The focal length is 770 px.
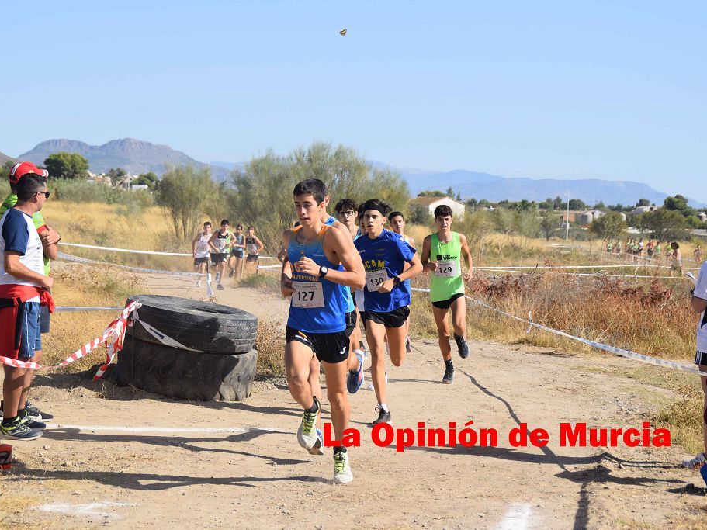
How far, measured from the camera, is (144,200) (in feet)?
183

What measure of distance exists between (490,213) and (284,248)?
43205 mm

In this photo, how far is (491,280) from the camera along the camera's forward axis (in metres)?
17.1

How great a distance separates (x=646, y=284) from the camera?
1722cm

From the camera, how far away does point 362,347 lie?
34.9 ft

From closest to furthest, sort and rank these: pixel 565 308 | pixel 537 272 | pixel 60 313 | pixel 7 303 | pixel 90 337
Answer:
pixel 7 303 → pixel 90 337 → pixel 60 313 → pixel 565 308 → pixel 537 272

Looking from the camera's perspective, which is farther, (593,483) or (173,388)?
(173,388)

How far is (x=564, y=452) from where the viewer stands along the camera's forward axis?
22.0ft

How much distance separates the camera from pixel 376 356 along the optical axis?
7.39 metres

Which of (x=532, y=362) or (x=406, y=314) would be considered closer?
(x=406, y=314)

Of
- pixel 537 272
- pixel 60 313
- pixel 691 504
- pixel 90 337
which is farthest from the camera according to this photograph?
pixel 537 272

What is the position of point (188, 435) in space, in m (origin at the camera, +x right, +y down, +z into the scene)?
(-1.42, 1.47, 6.62)

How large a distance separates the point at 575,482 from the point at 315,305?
237 centimetres

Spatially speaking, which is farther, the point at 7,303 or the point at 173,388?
the point at 173,388

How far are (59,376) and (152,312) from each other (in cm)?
143

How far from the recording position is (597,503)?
201 inches

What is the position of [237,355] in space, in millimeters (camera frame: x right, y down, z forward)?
(-1167, 909, 7785)

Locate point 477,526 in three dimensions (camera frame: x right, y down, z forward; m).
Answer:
(0.77, 1.61, 4.76)

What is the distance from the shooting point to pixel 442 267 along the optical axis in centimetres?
934

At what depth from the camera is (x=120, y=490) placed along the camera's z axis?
5.20 meters

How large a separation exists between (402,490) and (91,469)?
2.26m

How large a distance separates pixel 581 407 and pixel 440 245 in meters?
2.55

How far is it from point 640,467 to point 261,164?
86.5 ft
